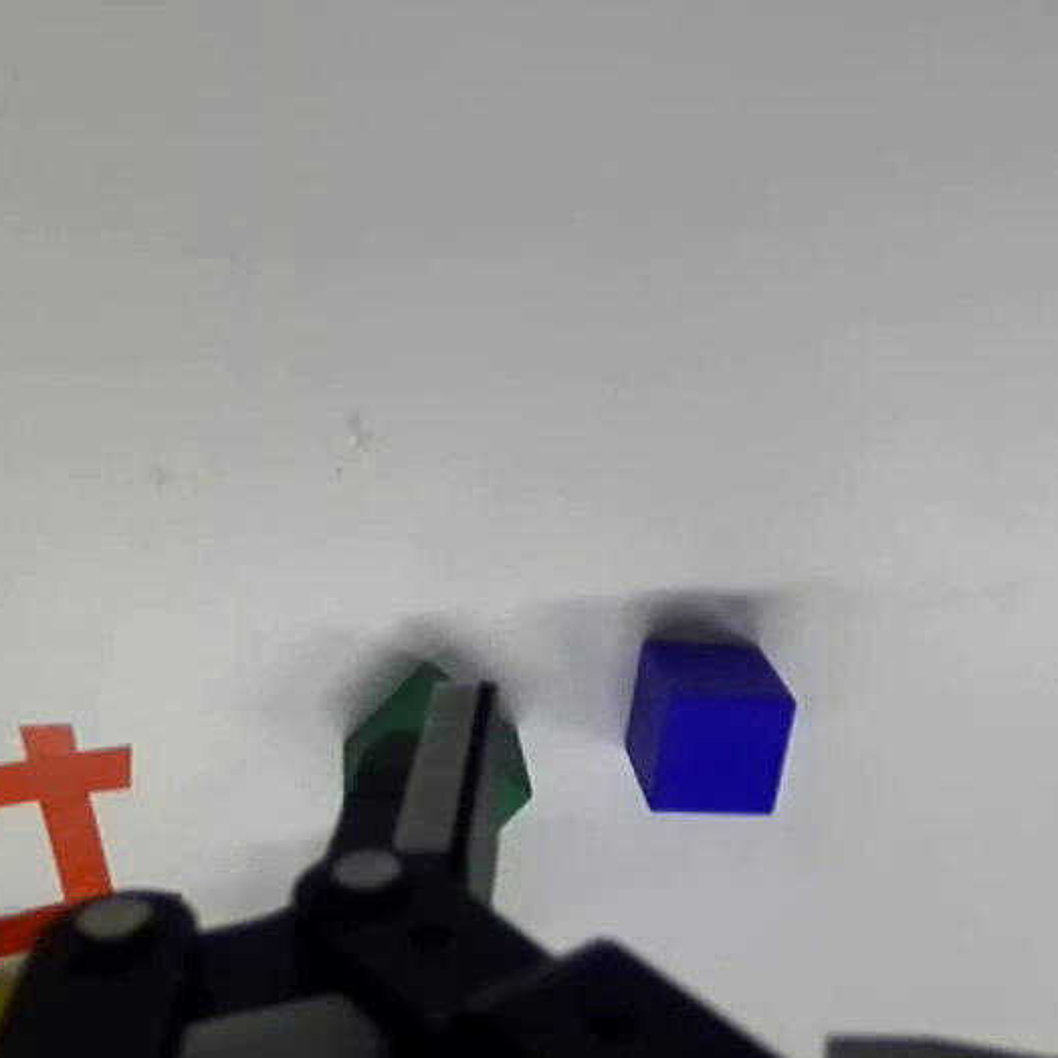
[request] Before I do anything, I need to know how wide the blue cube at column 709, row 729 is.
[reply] ~6.1 centimeters
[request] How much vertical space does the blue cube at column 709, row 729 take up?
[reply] ~5.1 centimeters
